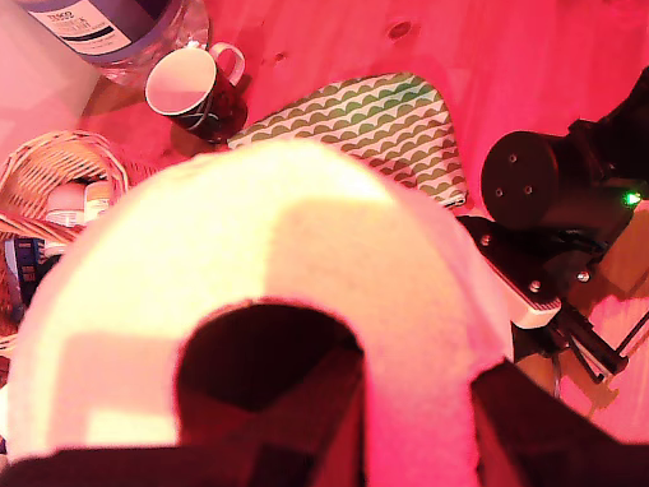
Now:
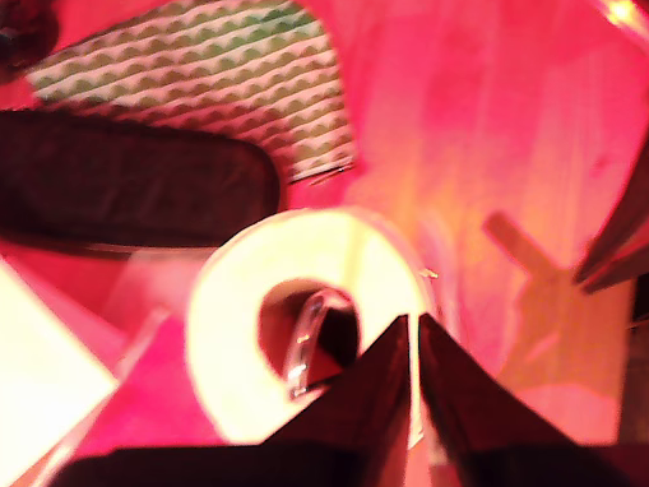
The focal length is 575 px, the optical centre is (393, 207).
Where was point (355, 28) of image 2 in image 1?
[465, 94]
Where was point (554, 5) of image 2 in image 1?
[636, 61]
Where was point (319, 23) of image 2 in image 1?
[437, 91]
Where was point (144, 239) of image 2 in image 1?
hidden
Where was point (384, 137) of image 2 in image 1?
hidden
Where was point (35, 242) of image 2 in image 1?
hidden
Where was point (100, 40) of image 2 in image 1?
[276, 116]
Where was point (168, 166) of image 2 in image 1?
hidden
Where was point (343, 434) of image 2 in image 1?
on the gripper
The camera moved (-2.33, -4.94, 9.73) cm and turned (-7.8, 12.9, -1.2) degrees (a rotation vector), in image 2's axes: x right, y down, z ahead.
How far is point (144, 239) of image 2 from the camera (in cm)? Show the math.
Same point in image 1: hidden, so can't triangulate
Estimated depth ~ 40.9 cm
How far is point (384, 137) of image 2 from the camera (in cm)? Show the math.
Same point in image 1: hidden, so can't triangulate
Estimated depth ~ 46.3 cm
